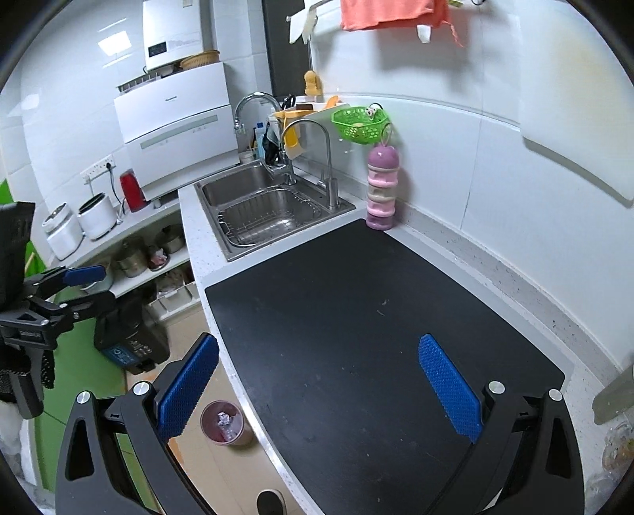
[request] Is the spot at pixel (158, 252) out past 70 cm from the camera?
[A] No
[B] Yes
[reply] [B] Yes
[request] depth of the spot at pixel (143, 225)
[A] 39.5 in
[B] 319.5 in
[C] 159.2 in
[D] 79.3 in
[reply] [A] 39.5 in
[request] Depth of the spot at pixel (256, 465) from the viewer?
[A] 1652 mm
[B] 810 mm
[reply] [B] 810 mm
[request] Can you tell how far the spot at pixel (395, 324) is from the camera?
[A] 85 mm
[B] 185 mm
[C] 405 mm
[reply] [C] 405 mm
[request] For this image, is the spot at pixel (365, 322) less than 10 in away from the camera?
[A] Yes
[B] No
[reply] [B] No
